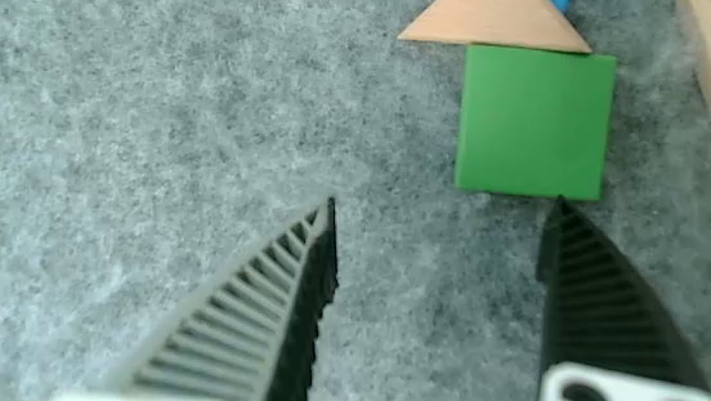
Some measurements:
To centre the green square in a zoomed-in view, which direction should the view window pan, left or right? right
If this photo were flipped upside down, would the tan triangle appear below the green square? yes
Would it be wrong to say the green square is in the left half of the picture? yes
